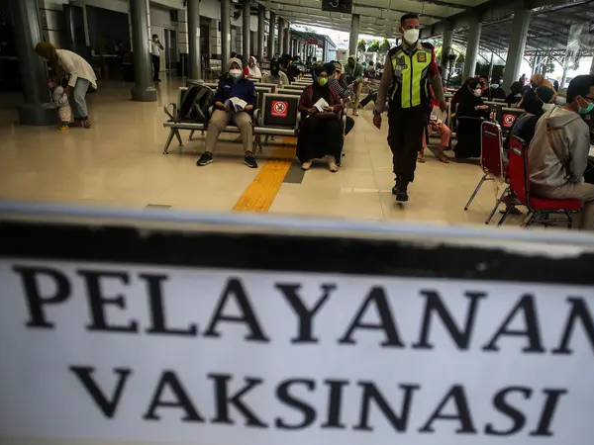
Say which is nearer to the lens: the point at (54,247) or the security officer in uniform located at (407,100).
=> point at (54,247)
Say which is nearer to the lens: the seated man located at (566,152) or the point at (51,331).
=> point at (51,331)
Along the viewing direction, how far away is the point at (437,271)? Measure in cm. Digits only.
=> 127.4
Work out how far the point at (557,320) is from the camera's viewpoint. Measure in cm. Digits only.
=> 131.5
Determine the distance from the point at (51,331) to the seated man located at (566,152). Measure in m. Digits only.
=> 3.531
